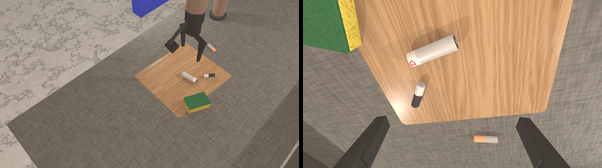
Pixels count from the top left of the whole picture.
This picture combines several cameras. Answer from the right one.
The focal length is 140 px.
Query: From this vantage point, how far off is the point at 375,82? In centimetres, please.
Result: I'd say 23.9 centimetres.
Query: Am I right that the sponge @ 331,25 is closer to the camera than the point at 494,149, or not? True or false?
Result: True
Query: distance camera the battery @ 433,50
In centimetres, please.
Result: The camera is 17.9 centimetres from the battery @ 433,50.
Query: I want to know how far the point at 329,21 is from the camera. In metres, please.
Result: Maybe 0.153 metres.
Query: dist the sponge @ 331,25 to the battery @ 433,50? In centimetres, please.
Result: They're about 11.6 centimetres apart.
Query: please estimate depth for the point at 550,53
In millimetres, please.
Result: Its depth is about 193 millimetres.
